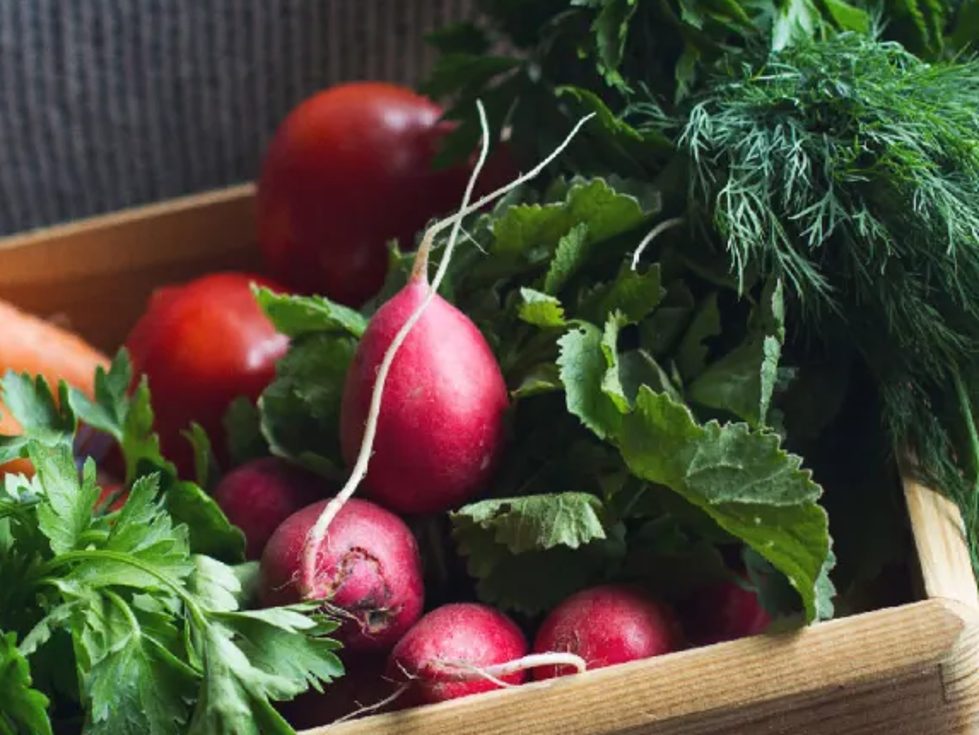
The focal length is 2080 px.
What's the z-distance of the dark red tomato at (354, 187) from the camera in centimeters? A rough figure will do. Answer in JSON. Answer: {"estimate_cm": 57}
In this image, is pixel (245, 489) over 30 cm away from the camera? Answer in JSON. Answer: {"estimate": true}
Find the distance between the fresh parsley at (21, 631) and the camera. In centimeters, please. A rough figure will do. Answer in JSON. Answer: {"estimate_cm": 44}
